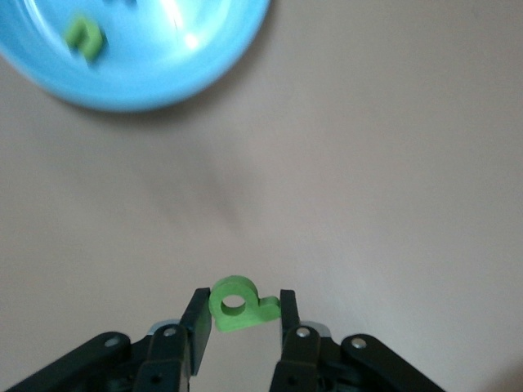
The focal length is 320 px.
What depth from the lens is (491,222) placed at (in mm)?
252

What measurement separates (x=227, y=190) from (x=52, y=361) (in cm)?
19.1

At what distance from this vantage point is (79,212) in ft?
0.773

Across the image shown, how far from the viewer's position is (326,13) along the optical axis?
0.759 feet

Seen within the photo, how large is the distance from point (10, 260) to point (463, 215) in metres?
0.352

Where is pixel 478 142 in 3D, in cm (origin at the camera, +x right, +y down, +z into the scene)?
(16.8, -4.5, 24.6)

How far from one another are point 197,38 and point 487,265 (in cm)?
28.4

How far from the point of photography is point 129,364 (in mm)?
106

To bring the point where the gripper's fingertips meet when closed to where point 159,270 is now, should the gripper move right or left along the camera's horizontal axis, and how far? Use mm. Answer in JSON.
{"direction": "left", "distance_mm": 70}

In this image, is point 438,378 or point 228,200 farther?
point 438,378

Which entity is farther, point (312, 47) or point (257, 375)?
point (257, 375)

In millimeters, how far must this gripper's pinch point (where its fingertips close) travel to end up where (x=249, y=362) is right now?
111

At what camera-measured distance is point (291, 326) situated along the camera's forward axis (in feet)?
0.411

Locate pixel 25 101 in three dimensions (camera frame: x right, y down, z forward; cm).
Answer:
(-17.2, -7.1, 22.7)

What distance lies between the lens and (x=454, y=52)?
23.9 cm

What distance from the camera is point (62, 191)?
9.20 inches

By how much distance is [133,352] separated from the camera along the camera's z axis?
11.2 cm

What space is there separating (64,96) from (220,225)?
147mm

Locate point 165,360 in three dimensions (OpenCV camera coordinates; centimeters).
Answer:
(-3.0, 4.8, 9.4)

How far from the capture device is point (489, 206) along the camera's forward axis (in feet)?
0.822

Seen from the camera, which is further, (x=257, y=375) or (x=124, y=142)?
(x=257, y=375)

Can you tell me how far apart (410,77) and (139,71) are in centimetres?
19.9

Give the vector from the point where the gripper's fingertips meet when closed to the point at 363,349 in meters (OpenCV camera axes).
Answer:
(0.044, -0.012, -0.059)

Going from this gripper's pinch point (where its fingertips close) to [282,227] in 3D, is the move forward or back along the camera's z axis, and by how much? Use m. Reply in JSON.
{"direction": "forward", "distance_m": 0.080}

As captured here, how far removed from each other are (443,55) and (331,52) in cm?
8.6
